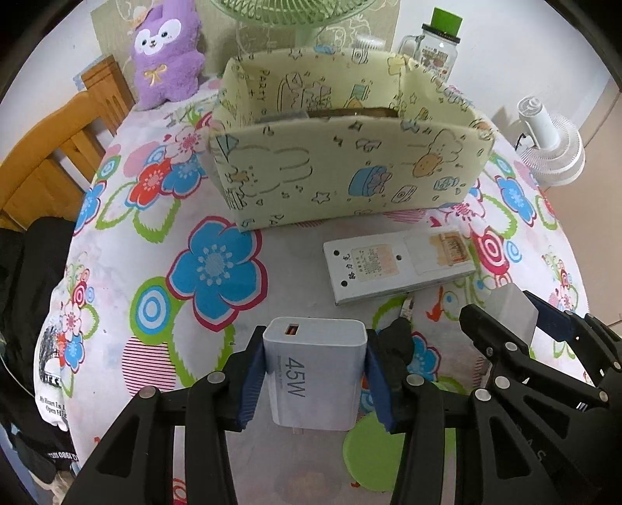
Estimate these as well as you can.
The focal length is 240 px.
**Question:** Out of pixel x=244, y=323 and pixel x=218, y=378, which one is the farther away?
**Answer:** pixel x=244, y=323

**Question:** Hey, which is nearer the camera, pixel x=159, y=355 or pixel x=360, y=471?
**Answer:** pixel x=360, y=471

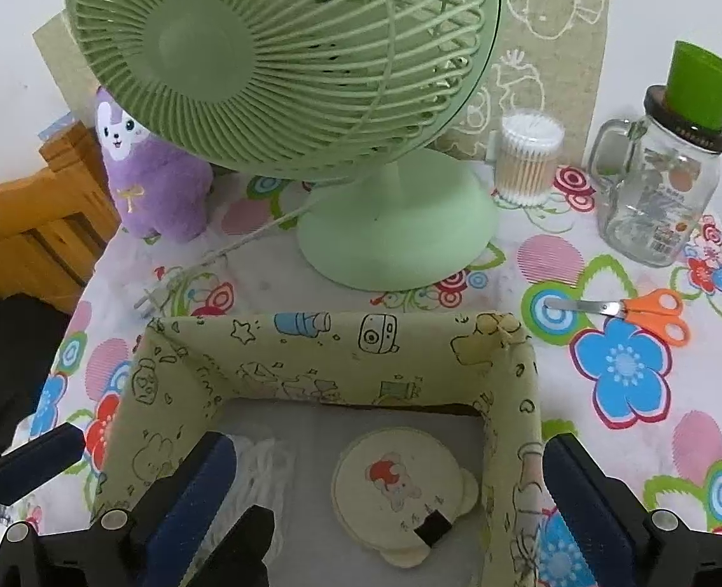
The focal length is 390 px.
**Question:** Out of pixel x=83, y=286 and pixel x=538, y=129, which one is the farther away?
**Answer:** pixel x=83, y=286

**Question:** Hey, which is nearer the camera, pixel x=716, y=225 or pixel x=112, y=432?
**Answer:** pixel x=112, y=432

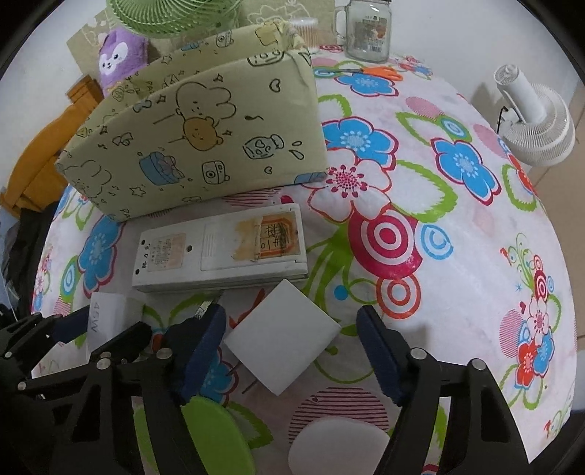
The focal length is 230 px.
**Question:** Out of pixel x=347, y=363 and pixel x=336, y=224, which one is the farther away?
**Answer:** pixel x=336, y=224

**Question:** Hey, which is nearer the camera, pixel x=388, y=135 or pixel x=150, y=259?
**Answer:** pixel x=150, y=259

